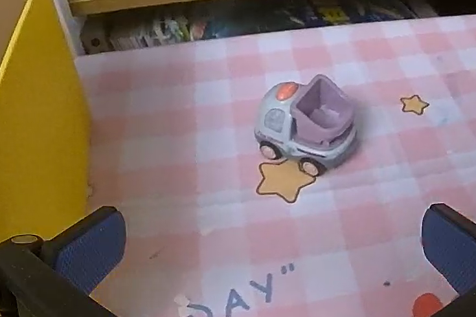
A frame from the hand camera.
**need width of the toy car**
6.2 cm.

**Checking: how far is the yellow box near (29, 100) from the toy car near (307, 126)?**
15.1 cm.

**Find the depth of the toy car.**
27.3 cm.

